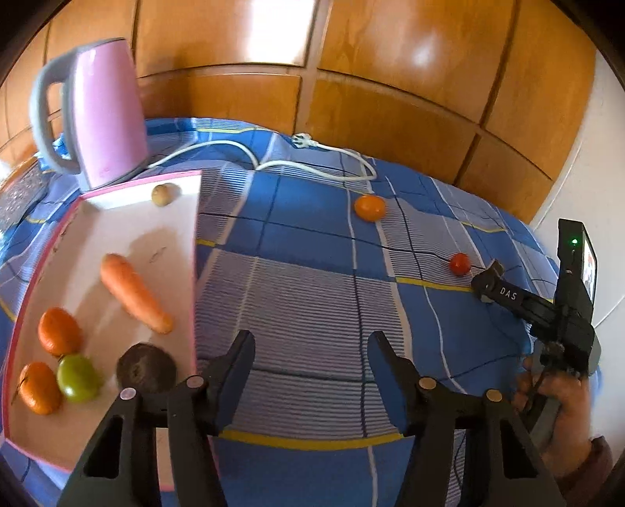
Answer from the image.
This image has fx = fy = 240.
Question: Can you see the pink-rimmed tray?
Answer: Yes

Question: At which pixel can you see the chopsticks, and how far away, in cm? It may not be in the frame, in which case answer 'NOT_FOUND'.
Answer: NOT_FOUND

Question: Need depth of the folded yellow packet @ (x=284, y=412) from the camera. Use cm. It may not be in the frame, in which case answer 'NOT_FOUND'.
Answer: NOT_FOUND

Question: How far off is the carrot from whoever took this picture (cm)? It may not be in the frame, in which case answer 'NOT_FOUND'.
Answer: 13.9

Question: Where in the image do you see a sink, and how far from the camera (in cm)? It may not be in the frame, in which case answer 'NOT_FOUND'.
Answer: NOT_FOUND

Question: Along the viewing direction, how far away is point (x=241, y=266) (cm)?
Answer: 20.8

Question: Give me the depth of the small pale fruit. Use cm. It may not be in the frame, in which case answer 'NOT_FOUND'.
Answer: 22.8

